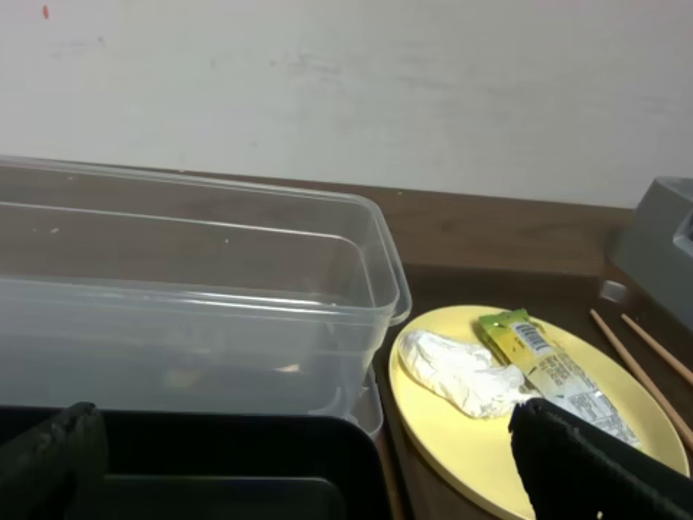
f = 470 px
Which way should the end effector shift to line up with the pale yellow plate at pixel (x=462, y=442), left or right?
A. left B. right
B

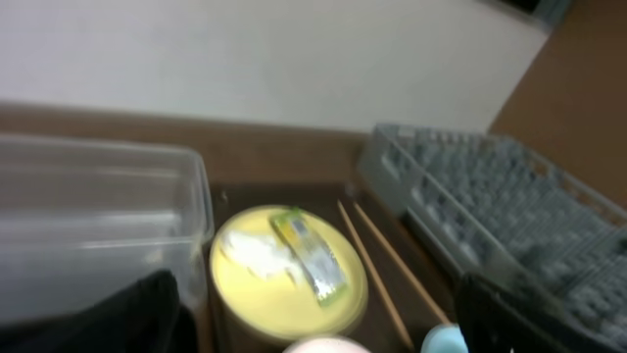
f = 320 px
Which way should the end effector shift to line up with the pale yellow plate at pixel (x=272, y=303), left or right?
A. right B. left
B

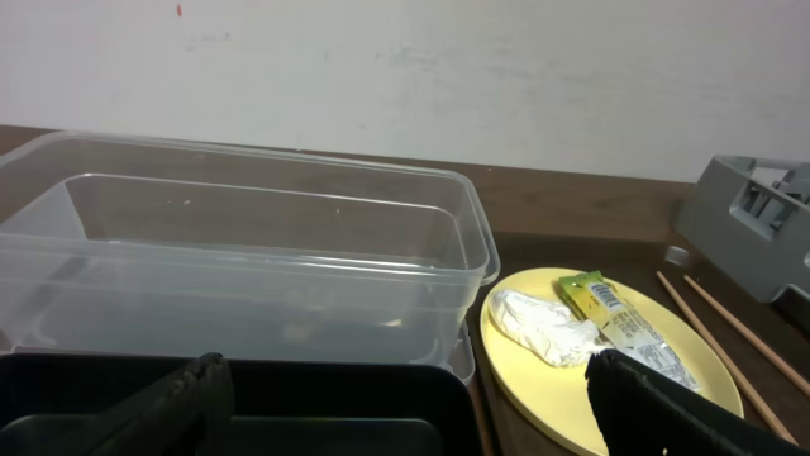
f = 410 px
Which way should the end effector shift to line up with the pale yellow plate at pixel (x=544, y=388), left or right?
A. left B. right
B

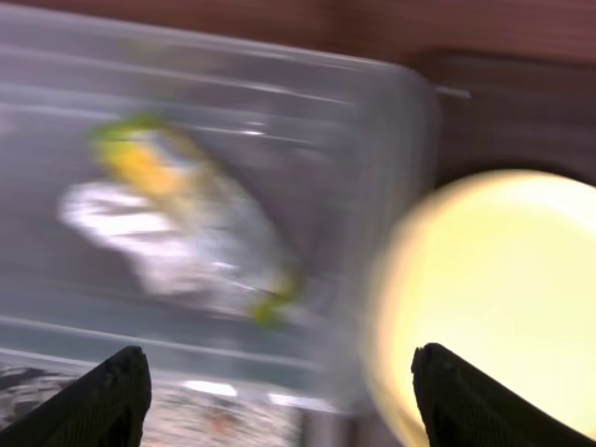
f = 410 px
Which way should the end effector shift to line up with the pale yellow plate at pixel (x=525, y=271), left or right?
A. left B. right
B

